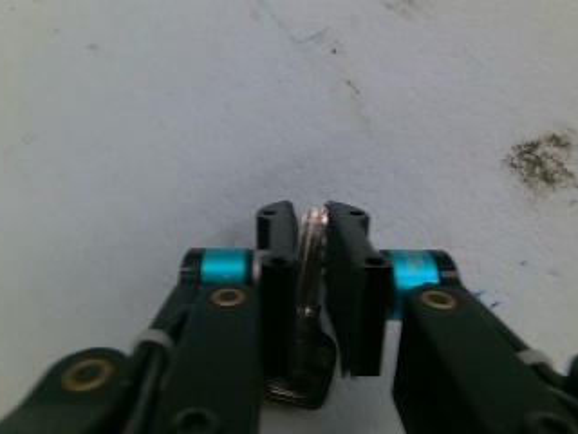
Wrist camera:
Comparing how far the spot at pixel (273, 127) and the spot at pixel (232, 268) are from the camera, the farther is the spot at pixel (273, 127).
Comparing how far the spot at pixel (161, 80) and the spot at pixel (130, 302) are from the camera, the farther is the spot at pixel (161, 80).
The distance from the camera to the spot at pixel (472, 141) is 127 mm.
